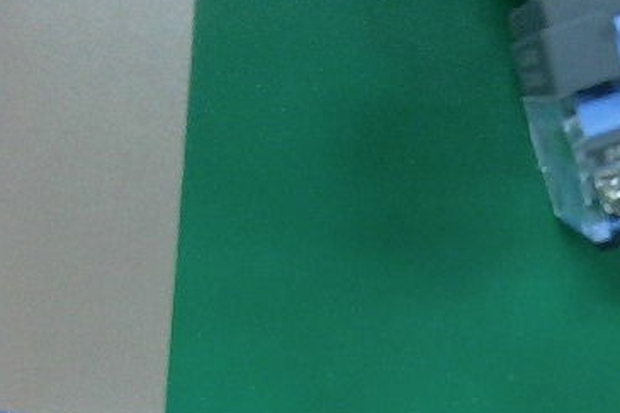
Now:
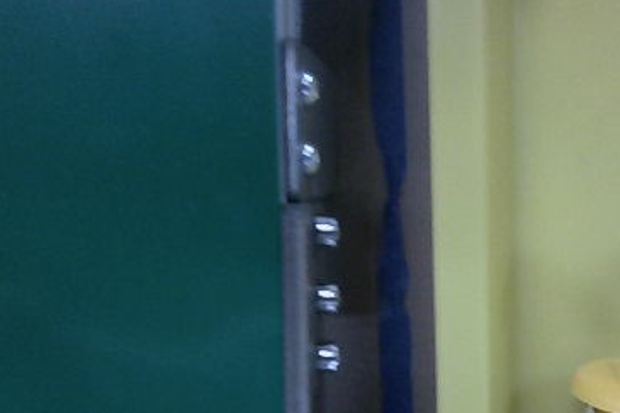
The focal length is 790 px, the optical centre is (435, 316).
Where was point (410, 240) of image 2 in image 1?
out of view
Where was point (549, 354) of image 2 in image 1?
out of view
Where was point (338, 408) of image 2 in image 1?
out of view
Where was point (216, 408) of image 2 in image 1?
out of view
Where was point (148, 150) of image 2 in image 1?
out of view
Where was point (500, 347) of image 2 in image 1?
out of view
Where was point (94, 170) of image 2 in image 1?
out of view
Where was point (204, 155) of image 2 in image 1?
out of view
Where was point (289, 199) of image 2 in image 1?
out of view
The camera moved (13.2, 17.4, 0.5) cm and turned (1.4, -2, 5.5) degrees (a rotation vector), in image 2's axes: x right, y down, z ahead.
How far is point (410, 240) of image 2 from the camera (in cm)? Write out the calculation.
Same point in image 1: out of view, so can't triangulate
Depth ≈ 23.9 cm
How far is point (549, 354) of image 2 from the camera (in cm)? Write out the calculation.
Same point in image 1: out of view, so can't triangulate
Depth ≈ 24.3 cm
